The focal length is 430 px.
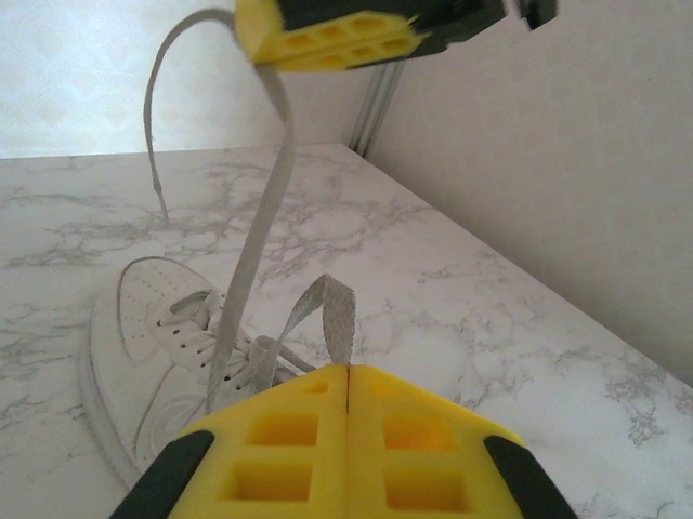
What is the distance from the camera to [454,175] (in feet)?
2.36

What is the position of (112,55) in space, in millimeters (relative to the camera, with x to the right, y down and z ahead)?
(-246, -213, 443)

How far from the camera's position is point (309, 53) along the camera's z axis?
0.451 feet

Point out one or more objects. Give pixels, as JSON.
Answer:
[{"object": "lace", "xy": [255, 249]}]

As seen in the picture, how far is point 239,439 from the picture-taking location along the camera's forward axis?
0.208ft

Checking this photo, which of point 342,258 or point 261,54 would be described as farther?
point 342,258

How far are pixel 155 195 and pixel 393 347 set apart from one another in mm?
308

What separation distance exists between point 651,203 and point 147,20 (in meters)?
0.64

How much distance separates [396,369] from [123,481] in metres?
0.22

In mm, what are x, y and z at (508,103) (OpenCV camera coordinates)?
(247, -234, 638)

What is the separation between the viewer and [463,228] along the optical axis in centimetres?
72.9

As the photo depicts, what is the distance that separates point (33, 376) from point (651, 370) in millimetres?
628

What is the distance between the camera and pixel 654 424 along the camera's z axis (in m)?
0.43

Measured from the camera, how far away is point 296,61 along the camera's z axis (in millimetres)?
143

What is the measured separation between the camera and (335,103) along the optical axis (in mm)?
725

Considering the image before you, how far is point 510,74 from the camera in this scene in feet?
2.05

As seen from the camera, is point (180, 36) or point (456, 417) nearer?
point (456, 417)

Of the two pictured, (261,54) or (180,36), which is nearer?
(261,54)
